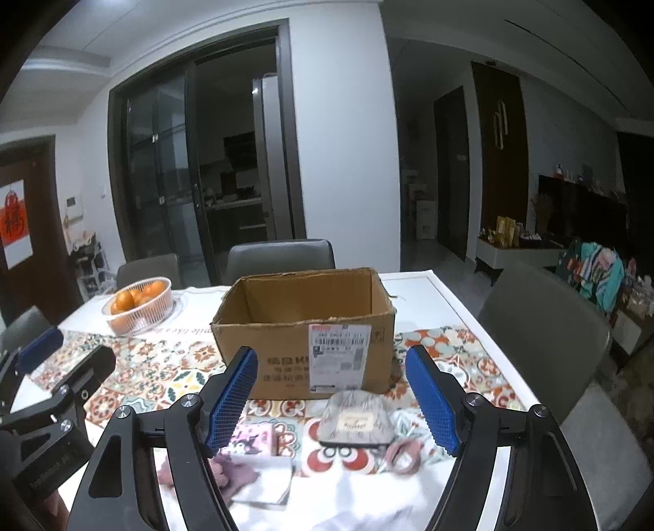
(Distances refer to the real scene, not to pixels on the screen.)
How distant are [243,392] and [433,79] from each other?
12.018 feet

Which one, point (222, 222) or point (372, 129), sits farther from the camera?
point (222, 222)

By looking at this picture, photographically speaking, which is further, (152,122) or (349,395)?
(152,122)

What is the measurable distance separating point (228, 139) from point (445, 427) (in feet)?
12.979

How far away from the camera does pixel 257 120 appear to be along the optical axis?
1454 mm

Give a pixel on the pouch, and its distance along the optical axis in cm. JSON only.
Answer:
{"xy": [354, 421], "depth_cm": 29.7}

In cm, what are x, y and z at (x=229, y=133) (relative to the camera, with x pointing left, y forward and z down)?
(147.1, 299.7, -214.8)

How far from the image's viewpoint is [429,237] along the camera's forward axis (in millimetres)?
3508

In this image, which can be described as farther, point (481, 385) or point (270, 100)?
point (270, 100)

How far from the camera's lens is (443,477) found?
210 mm

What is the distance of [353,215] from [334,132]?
0.521 m

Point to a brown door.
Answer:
[25, 221]

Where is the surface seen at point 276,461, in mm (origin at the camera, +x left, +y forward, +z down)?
(64, 241, 215)

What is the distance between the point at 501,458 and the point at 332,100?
5.347 ft

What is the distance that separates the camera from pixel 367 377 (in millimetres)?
332

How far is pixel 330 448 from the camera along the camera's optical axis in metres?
0.275

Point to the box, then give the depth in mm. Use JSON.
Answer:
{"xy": [303, 327], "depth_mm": 289}

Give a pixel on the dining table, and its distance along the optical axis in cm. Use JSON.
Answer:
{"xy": [446, 298], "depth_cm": 59.4}

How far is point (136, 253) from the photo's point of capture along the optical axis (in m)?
1.671

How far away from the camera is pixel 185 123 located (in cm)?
127.9

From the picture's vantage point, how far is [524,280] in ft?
1.437
